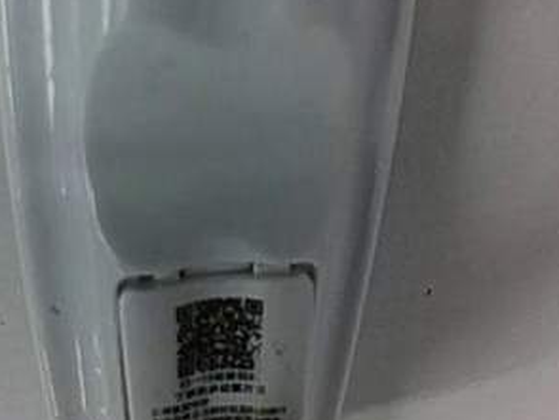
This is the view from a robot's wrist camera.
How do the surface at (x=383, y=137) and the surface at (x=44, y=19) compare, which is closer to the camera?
surface at (x=44, y=19)
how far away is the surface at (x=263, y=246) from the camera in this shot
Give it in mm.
78
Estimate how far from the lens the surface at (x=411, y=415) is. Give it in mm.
139
